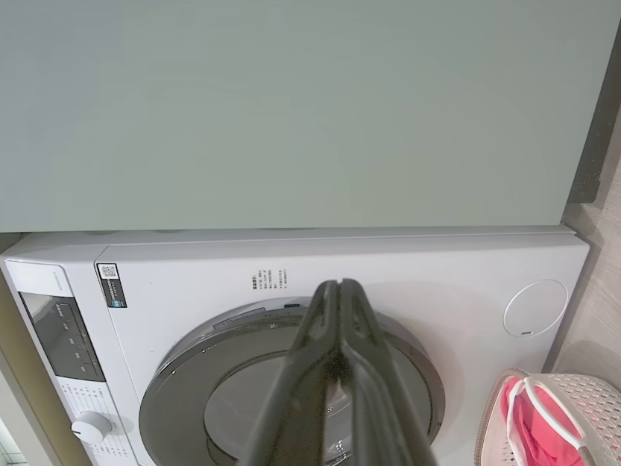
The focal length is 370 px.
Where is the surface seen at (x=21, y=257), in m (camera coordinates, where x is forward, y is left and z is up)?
(0.499, 0.381, -0.033)

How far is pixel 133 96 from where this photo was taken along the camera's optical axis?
1.402 feet

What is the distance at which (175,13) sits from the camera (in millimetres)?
401

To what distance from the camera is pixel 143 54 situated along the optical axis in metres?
0.413

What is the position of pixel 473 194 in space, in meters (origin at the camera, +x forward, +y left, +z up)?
(0.494, -0.225, 0.053)

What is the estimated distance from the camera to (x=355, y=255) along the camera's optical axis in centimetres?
50.1

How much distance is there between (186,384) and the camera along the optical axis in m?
0.527

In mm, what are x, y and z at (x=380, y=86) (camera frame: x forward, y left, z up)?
(438, -83, 172)

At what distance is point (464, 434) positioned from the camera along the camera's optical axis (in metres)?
0.674

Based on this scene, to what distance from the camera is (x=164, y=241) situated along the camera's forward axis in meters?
0.503

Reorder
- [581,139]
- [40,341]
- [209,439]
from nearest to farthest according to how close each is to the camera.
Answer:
[581,139] → [40,341] → [209,439]

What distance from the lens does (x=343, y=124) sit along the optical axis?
1.482ft

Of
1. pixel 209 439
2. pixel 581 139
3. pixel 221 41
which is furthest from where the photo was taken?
pixel 209 439

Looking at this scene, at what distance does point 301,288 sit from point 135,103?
0.985 feet

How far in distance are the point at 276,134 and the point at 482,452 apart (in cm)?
66.0

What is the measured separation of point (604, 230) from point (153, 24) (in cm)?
67.7

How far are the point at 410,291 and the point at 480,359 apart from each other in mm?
206

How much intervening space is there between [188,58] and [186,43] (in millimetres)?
14

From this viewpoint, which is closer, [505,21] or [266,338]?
[505,21]

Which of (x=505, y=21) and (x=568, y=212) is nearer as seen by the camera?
(x=505, y=21)

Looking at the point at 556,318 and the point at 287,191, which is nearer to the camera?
the point at 287,191

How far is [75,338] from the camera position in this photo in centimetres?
54.0

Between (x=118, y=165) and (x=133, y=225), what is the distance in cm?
7.5
